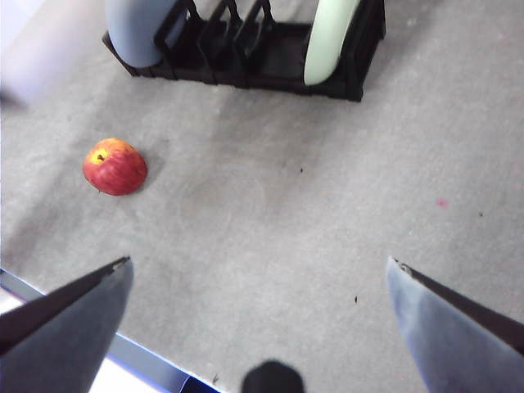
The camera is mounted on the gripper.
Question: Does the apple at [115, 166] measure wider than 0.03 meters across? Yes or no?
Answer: yes

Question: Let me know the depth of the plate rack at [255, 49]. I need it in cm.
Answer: around 53.4 centimeters

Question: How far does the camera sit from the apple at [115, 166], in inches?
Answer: around 18.4 inches

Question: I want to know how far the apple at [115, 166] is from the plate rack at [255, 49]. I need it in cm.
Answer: around 25.4 centimeters

